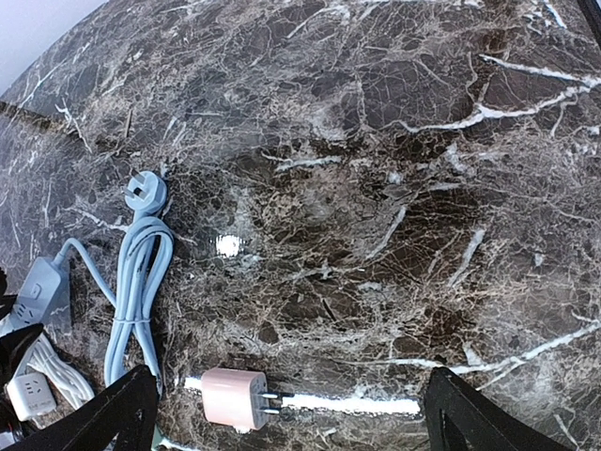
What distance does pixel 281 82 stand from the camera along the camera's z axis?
0.238 meters

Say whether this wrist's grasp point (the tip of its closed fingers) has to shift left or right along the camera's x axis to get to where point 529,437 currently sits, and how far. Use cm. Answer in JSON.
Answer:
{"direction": "right", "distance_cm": 5.4}

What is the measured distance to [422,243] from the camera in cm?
19.3

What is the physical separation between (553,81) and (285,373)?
292 millimetres

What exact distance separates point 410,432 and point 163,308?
0.222 meters

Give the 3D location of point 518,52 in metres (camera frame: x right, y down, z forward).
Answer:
(0.168, -0.129, 0.173)

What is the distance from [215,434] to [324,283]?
6.65 inches

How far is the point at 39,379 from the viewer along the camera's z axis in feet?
1.082

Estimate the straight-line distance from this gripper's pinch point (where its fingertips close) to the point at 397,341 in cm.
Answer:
12.2

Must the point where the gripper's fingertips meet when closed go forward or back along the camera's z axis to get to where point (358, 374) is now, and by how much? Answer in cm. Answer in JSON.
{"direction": "forward", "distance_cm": 10.6}

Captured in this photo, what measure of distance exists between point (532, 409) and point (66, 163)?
0.538 meters

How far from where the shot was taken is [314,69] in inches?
9.01

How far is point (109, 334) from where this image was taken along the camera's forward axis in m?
0.287

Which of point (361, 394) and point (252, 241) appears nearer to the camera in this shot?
point (361, 394)

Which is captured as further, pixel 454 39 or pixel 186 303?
pixel 186 303

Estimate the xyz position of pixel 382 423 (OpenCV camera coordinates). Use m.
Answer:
(0.063, 0.137, 0.189)

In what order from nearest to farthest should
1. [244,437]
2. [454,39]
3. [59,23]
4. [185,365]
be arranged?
[454,39] < [244,437] < [185,365] < [59,23]

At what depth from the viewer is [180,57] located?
281 millimetres

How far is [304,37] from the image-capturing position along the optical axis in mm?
234

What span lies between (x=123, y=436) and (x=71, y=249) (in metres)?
0.326

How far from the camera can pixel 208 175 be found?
25.4 centimetres

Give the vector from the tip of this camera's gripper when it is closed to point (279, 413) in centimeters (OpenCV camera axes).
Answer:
(-1.0, 9.0, 12.3)

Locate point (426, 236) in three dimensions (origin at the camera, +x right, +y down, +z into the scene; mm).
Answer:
(86, 6, 192)

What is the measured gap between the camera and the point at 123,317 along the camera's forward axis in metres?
0.241

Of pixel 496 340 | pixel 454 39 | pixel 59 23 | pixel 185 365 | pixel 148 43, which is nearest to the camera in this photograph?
pixel 496 340

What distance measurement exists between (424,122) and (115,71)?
0.349 meters

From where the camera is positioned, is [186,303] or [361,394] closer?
[361,394]
